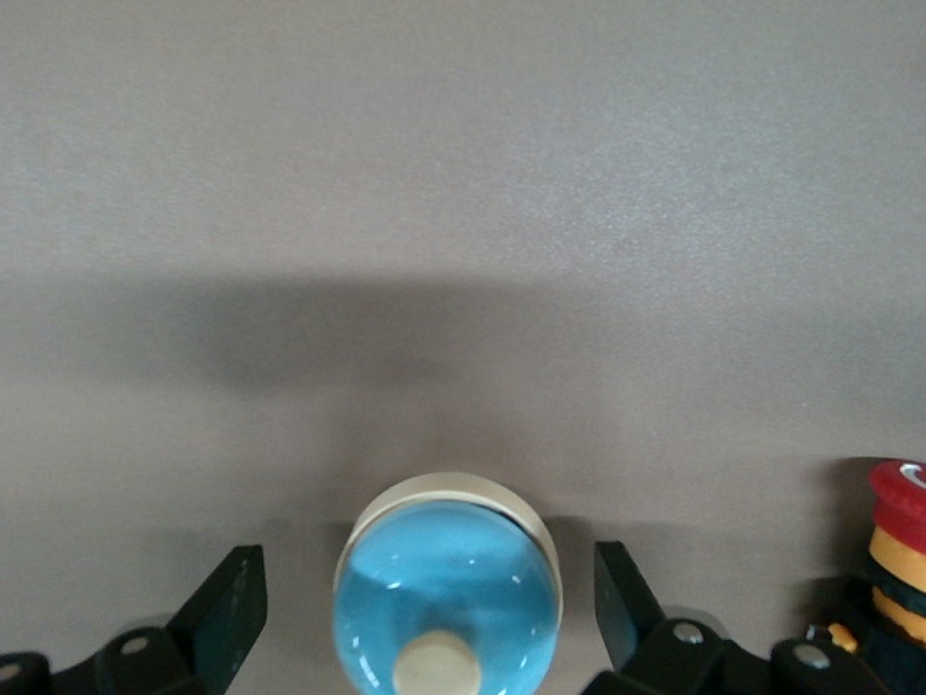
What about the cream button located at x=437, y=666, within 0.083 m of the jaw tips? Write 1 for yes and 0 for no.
1
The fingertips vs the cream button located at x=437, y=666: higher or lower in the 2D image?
higher
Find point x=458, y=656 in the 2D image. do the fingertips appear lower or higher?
higher
